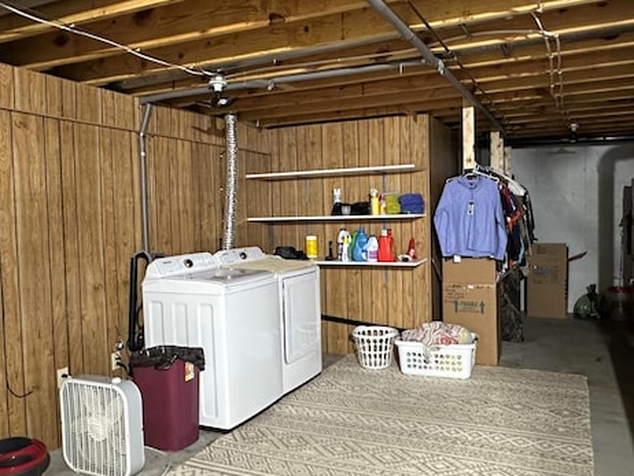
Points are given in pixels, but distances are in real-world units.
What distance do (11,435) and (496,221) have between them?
3685mm

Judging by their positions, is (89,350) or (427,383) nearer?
(89,350)

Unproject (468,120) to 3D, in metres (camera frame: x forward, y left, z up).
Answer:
(4.37, -1.27, 0.99)

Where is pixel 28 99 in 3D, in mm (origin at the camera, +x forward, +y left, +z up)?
(3066, 1634, 786)

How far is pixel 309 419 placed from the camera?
350 centimetres

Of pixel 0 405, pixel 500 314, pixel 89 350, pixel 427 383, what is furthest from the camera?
pixel 500 314

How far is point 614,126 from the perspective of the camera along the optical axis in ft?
18.7

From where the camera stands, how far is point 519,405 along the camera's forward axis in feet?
11.7

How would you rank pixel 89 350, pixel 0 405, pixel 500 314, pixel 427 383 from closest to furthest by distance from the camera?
pixel 0 405 < pixel 89 350 < pixel 427 383 < pixel 500 314

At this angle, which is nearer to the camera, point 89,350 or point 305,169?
point 89,350

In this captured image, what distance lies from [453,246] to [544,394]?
4.52 feet

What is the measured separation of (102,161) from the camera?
139 inches

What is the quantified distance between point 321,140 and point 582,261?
405 cm

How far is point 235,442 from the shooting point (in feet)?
10.4

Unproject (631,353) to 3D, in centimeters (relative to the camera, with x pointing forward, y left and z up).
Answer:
(485, -296, -108)

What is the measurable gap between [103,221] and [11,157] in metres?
0.70

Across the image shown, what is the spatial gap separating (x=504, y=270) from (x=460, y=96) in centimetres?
163

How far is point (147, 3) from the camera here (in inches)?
88.0

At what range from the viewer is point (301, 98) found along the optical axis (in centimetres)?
414

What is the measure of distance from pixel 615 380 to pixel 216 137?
12.6ft

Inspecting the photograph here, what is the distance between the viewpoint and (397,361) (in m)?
4.77

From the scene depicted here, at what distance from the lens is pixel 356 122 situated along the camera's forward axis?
4.95m
